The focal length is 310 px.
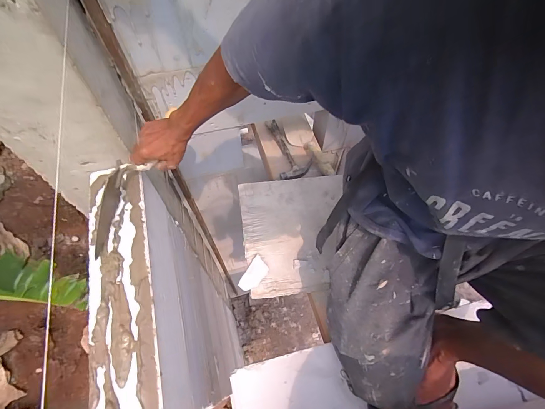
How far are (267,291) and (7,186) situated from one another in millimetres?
1921

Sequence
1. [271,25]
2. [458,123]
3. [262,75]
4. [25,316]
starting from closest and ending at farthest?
[458,123] → [271,25] → [262,75] → [25,316]

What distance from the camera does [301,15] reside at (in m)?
0.231

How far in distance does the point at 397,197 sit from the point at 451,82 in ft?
0.622

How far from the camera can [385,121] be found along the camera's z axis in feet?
0.810

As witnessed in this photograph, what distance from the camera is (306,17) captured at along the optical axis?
22.7 cm

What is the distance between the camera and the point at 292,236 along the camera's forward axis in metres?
0.765

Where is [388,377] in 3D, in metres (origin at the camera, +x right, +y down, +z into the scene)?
(0.176, 0.263, 0.463)

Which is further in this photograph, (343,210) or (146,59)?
(146,59)

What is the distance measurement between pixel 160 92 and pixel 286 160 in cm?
39.8

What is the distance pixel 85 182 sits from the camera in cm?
62.9

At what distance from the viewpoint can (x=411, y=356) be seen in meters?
0.476

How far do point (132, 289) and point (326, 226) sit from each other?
0.357 meters

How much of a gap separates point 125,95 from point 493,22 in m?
0.655

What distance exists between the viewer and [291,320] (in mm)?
2194

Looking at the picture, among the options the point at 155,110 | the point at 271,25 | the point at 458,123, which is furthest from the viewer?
the point at 155,110

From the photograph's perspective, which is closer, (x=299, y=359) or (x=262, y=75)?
(x=262, y=75)

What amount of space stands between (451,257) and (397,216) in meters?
0.090

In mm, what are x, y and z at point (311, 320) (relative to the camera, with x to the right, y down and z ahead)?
(278, 831, 2198)

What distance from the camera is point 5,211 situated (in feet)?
5.867

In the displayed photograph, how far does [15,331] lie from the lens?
5.070 ft

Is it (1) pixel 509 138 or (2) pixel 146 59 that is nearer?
(1) pixel 509 138

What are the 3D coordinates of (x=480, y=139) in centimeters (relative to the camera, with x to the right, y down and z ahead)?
(14.3, -4.5, 21.0)
